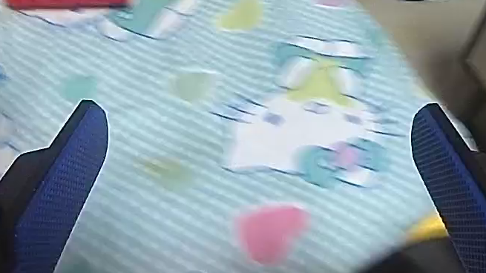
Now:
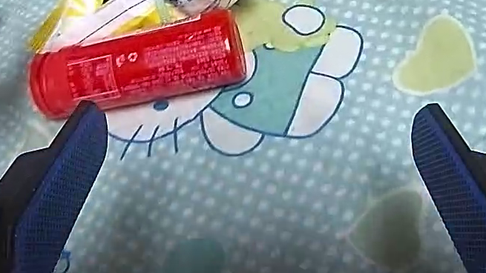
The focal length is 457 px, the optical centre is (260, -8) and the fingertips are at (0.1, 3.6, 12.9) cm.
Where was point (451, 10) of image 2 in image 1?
out of view
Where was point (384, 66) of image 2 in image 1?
[208, 13]
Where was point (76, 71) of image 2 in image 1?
out of view
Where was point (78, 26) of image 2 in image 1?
out of view
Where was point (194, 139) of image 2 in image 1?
[94, 29]
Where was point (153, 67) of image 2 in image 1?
out of view
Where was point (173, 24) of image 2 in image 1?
out of view
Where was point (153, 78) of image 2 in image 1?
out of view
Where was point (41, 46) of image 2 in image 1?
out of view
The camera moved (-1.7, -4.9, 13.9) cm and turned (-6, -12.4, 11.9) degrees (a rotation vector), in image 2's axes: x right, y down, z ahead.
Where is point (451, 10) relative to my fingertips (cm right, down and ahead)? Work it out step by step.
In image 1: out of view, so can't triangulate
Estimated depth ~ 19.1 cm
Right of the camera ~ 8.5 cm
Down from the camera ~ 0.8 cm
Offset = (right, down, depth) - fingertips = (8.5, 0.8, 19.1) - (0.1, 3.6, 12.9) = (8.4, -2.8, 6.2) cm
Between the fingers? no
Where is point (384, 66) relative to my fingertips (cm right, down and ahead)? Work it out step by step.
In image 1: (208, 13)
Lens distortion: small
Without the rotation = (208, 13) rotated by (6, 12.4, -11.9) degrees = (307, -35)
Shift in y = -35 - 66 = -101 px
Pixels from centre = -35 - (-8) = -27 px
Depth = (focal length * move down - pixels from centre * move ahead) / shift = (457 * (-4.9) - (-27) * 13.9) / (-101) = (-2239.3 - (-375.3)) / (-101) = -1864 / (-101) = 18.5 cm
Right of the camera ~ 5.2 cm
Down from the camera ~ 3.1 cm
Offset = (right, down, depth) - fingertips = (5.2, 3.1, 18.5) - (0.1, 3.6, 12.9) = (5.1, -0.5, 5.6) cm
Between the fingers? no
